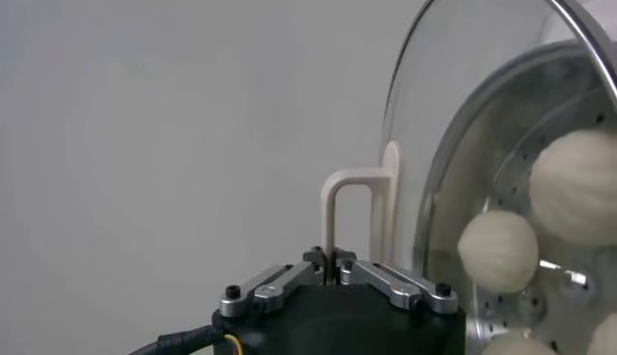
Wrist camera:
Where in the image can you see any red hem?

Red hem not found.

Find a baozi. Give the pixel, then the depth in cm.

column 498, row 251, 29cm

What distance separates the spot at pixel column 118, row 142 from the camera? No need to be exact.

Around 58cm.

